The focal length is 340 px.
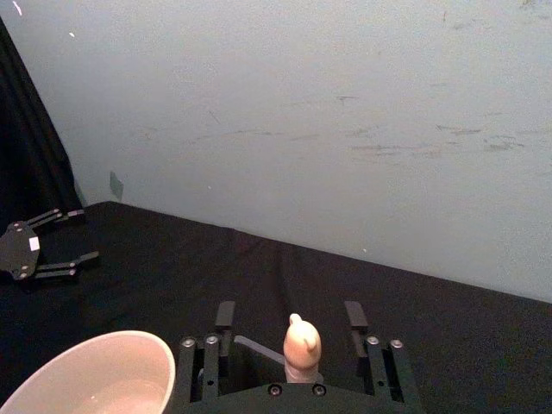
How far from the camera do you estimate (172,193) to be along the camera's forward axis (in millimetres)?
688

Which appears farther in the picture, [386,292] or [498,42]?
[386,292]

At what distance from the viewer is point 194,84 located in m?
0.524

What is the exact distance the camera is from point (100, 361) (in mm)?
301

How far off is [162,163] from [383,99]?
45.0cm

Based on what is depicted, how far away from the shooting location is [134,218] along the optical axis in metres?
0.731

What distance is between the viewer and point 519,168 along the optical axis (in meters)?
0.322

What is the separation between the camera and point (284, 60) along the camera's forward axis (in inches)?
16.46

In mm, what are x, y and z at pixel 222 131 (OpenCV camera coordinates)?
(-81, -119, 533)

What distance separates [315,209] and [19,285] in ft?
1.172

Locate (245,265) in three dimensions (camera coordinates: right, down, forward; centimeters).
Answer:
(-4.2, 8.5, 50.1)

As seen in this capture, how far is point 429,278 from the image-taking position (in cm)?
40.9

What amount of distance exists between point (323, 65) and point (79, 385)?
1.327 ft

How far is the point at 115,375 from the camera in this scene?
0.305 metres

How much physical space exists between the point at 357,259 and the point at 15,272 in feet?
1.325

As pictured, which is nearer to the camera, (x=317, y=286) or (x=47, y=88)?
(x=317, y=286)

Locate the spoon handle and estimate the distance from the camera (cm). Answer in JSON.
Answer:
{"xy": [260, 348], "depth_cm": 19.7}

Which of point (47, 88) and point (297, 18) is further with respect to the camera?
point (47, 88)
